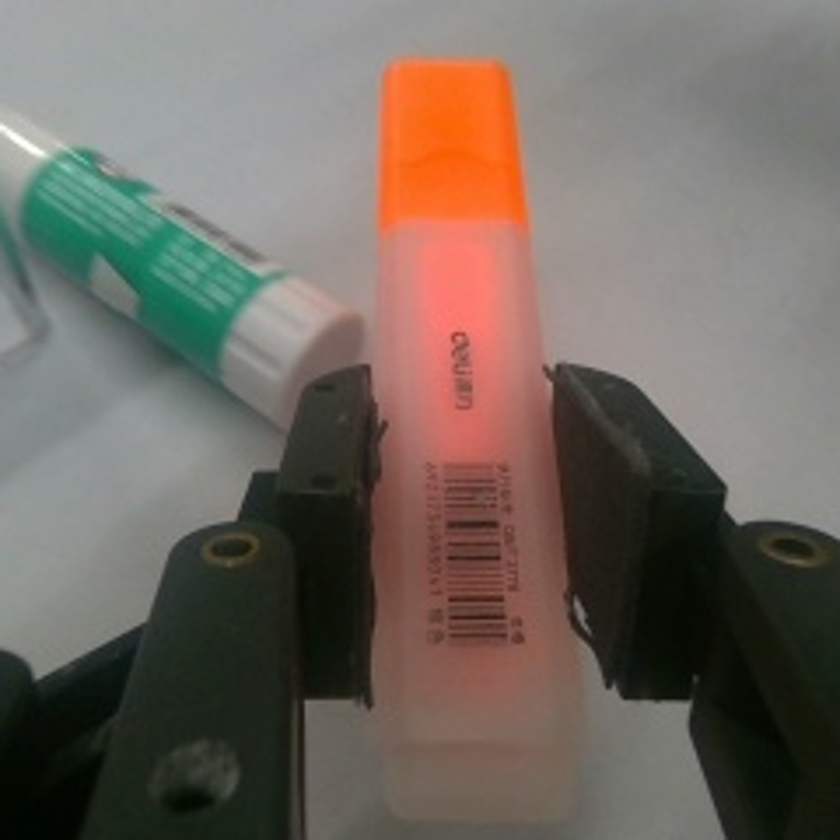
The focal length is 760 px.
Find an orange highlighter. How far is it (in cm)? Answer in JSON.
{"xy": [474, 642], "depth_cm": 7.8}
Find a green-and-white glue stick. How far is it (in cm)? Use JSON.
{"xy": [246, 320], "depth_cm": 13.3}
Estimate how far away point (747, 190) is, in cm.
20.0
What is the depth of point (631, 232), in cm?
18.8
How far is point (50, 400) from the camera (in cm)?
15.0
